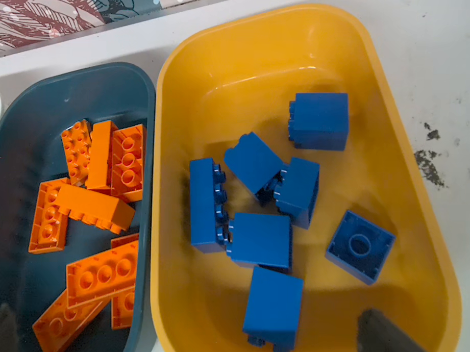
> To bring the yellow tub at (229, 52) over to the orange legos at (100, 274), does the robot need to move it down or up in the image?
down
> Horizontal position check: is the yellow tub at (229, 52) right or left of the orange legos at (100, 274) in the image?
right
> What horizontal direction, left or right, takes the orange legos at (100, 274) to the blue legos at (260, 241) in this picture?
right
